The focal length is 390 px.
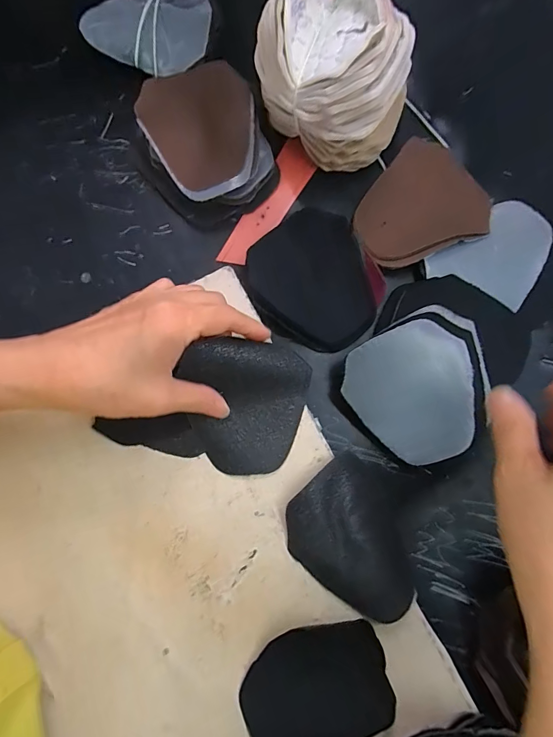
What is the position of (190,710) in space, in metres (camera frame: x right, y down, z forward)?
(-0.056, 0.224, 0.255)

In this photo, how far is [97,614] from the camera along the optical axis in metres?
0.260

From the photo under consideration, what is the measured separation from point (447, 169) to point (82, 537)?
0.399 m

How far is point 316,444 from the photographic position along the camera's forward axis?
282 millimetres

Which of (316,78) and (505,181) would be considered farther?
(505,181)

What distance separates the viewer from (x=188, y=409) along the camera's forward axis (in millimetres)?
250

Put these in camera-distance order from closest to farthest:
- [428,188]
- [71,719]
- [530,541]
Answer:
[530,541] → [71,719] → [428,188]

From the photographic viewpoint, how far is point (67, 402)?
0.207m

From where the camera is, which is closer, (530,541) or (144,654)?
(530,541)

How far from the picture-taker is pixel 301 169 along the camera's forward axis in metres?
0.331

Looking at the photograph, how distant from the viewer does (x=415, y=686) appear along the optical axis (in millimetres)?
259

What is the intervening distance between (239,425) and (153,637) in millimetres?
150

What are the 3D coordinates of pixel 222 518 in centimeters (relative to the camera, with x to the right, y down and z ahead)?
(-3.8, 10.5, 27.2)

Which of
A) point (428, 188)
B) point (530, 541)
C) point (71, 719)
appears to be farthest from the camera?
point (428, 188)

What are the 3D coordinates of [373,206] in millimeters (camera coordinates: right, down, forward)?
(80, -134, 322)

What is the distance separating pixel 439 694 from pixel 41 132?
0.529 meters

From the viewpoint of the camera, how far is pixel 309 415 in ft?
0.933

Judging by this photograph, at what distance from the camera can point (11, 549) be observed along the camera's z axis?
0.879 feet

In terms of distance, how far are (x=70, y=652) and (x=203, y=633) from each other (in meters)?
0.086

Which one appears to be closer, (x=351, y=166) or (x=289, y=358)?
(x=289, y=358)

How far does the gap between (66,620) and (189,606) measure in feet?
0.267

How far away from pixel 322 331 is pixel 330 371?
0.113ft

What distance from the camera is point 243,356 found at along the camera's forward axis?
26.3cm
